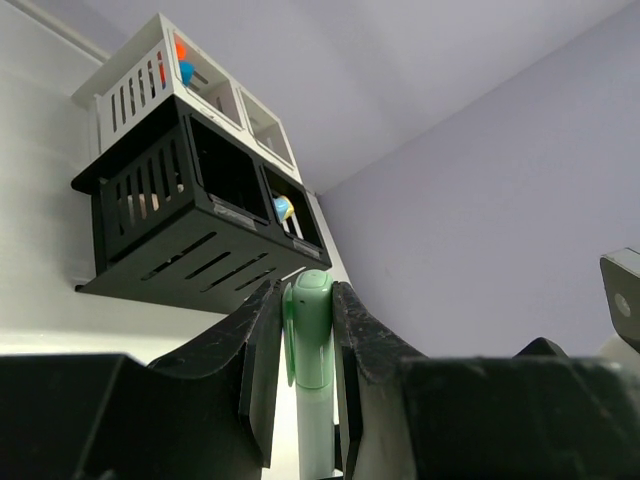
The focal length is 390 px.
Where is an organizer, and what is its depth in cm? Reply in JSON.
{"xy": [190, 235], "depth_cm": 27.0}
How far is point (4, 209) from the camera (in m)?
0.271
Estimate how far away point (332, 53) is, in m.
0.611
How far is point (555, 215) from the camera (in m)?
0.720
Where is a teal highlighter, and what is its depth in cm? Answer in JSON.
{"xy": [307, 314], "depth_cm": 13.5}
